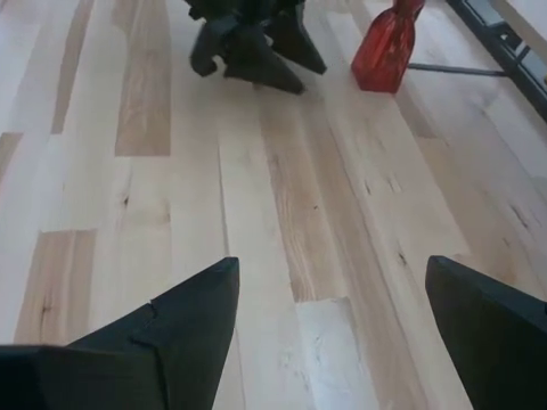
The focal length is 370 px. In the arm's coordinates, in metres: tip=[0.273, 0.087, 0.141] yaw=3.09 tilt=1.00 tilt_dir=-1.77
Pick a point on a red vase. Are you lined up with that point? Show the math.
Red vase: at (380, 63)
Where the gripper would land, going straight down: (259, 378)
Gap right in the image ≈ 0.116 m
Gap up in the image ≈ 0.340 m
Image right, in the arm's axes = (cos(yaw), sin(yaw)) = (cos(3.09), sin(3.09)) = (-0.999, 0.052)
Image up, in the arm's axes = (-sin(yaw), cos(yaw)) = (-0.052, -0.999)
Move = gap right * image right + gap up * image up = 0.116 * (-0.999, 0.052) + 0.340 * (-0.052, -0.999) = (-0.134, -0.334) m
New position = tip + move = (0.273, 0.087) + (-0.134, -0.334) = (0.139, -0.247) m
Length of the move = sqrt((-0.134)^2 + (-0.334)^2) = 0.360 m
Lined up (within 0.02 m)? 0.360 >= 0.02, so no
